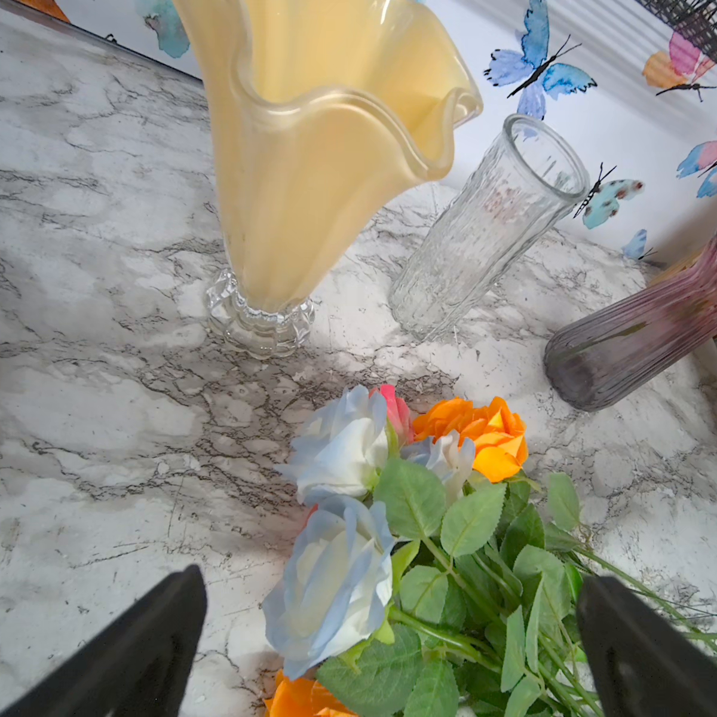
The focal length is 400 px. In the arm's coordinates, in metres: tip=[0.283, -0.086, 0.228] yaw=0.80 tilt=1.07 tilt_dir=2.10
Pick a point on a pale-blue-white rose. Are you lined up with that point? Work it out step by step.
Pale-blue-white rose: at (337, 583)
Where the gripper would land if it went straight down: (279, 606)
Gap right in the image ≈ 0.020 m
Gap up in the image ≈ 0.008 m
Image right, in the arm's axes = (cos(yaw), sin(yaw)) = (cos(0.80), sin(0.80)) = (0.697, 0.717)
Image up, in the arm's axes = (-sin(yaw), cos(yaw)) = (-0.717, 0.697)
Move = gap right × image right + gap up × image up = 0.020 × (0.697, 0.717) + 0.008 × (-0.717, 0.697) = (0.008, 0.020) m
New position = tip + move = (0.283, -0.086) + (0.008, 0.020) = (0.291, -0.066) m
Length of the move = √(0.008² + 0.020²) = 0.022 m
Lined up (within 0.02 m)? 0.022 ≥ 0.02, so no
